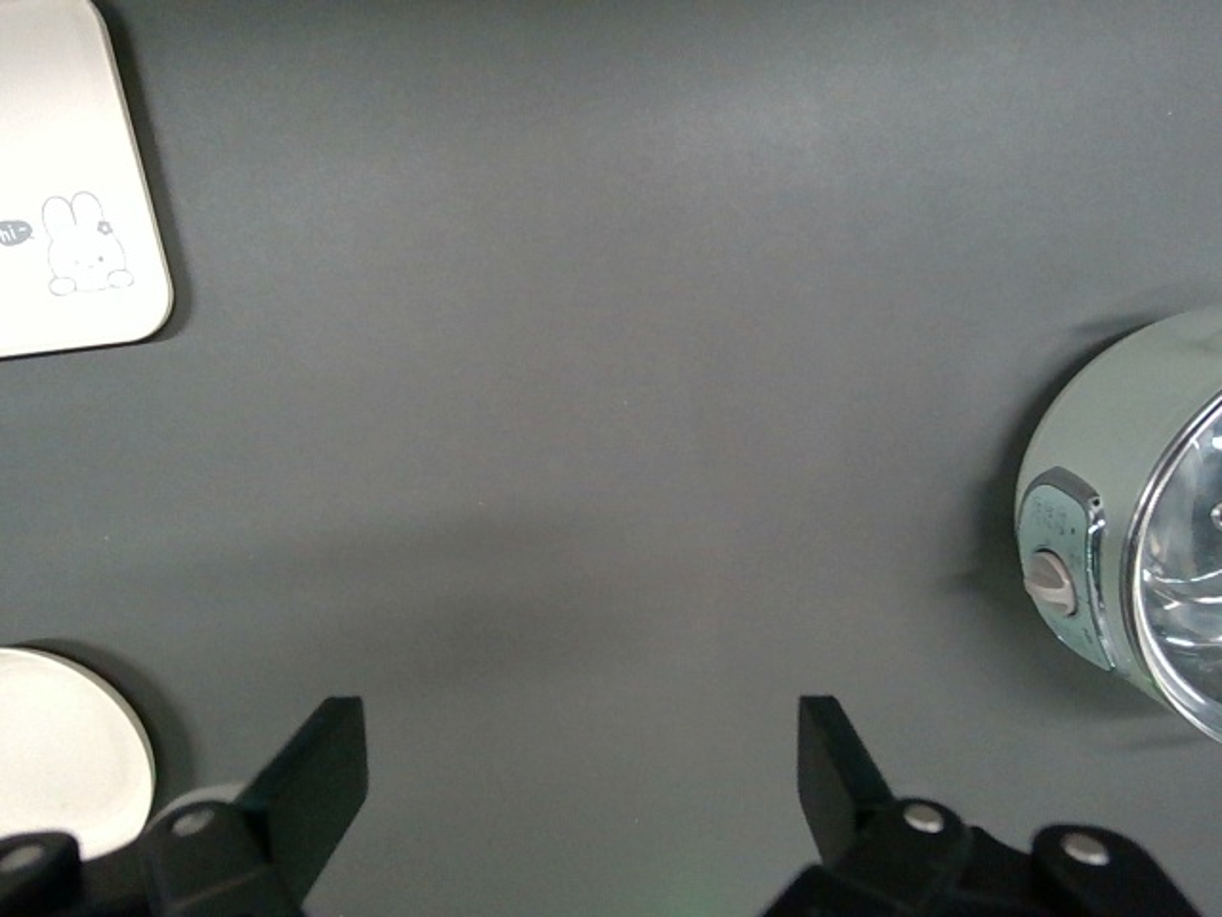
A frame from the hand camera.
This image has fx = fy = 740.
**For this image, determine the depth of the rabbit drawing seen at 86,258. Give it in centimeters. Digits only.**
49.3

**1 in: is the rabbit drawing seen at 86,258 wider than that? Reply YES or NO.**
YES

